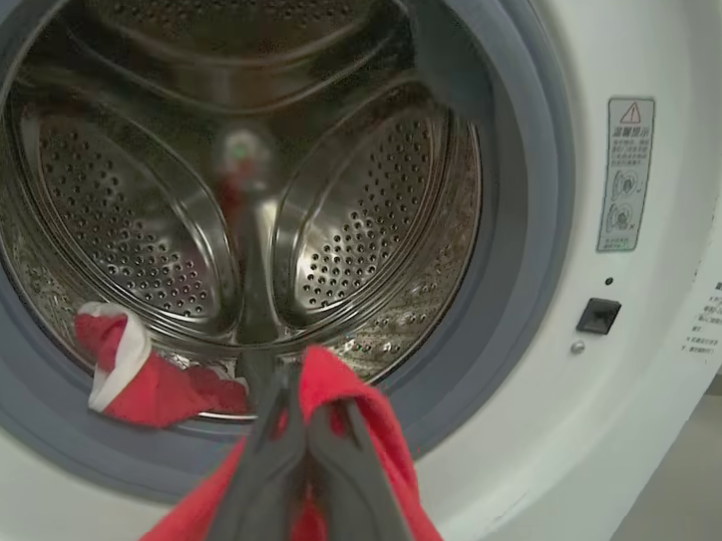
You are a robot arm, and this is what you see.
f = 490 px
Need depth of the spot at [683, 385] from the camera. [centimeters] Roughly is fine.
It's roughly 31 cm from the lens.
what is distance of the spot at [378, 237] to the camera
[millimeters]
Looks like 606 mm.
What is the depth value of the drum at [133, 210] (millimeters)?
524 mm, roughly.
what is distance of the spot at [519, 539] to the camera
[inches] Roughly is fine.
13 in, roughly.
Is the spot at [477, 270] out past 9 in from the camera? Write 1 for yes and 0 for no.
1
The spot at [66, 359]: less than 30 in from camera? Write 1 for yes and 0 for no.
1
